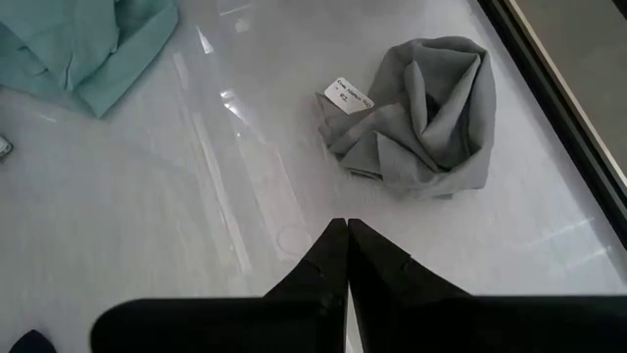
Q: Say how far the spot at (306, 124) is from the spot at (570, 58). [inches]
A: 62.0
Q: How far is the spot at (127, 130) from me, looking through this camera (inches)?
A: 14.1
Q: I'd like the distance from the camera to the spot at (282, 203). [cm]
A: 33.6
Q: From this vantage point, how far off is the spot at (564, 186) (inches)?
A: 13.3
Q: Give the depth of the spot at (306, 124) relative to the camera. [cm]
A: 35.8
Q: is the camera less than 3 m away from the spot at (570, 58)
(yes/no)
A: Yes
